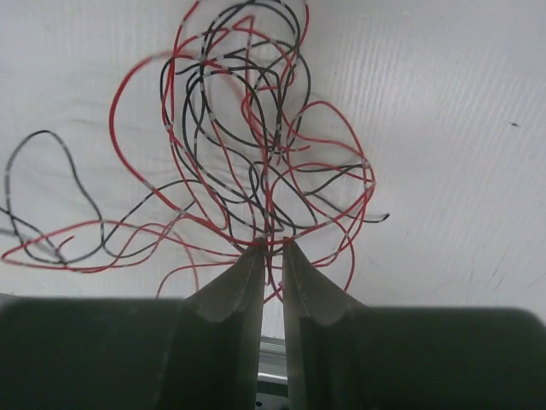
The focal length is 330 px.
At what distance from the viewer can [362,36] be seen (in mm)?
171

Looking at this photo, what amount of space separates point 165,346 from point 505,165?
215mm

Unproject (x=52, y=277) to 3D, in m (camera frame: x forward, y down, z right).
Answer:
(0.249, 0.055, -0.172)

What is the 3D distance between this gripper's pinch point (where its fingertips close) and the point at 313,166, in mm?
68

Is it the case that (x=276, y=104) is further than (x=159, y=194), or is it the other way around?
(x=159, y=194)

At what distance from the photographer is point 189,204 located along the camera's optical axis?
21.7cm

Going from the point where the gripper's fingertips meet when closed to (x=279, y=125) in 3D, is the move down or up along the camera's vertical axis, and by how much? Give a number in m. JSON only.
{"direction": "up", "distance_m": 0.063}

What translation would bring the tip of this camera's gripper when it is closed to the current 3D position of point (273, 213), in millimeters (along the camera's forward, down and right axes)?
(64, -12, -2)

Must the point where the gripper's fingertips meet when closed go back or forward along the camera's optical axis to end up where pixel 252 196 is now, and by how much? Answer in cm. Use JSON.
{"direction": "forward", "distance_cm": 6.1}

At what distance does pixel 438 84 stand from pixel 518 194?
84mm

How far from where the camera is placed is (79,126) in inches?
7.91

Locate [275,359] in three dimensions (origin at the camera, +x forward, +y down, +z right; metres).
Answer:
(0.271, 0.126, -0.003)

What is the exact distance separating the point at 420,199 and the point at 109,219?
20.2 cm

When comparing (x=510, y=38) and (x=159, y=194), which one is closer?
(x=510, y=38)

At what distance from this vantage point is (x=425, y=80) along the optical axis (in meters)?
0.18

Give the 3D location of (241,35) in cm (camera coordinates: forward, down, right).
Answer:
(17.5, -8.8, -2.0)

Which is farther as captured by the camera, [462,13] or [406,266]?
[406,266]

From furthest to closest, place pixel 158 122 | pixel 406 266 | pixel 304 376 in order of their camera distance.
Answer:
pixel 406 266
pixel 158 122
pixel 304 376

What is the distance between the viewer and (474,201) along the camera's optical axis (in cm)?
20.1

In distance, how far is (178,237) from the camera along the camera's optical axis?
227mm

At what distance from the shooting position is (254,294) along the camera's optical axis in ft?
0.34

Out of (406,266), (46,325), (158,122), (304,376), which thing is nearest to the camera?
(46,325)

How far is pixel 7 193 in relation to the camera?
0.22 m

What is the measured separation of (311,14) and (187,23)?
0.213ft

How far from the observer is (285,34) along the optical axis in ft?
0.57

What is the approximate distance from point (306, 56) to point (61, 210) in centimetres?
18.8
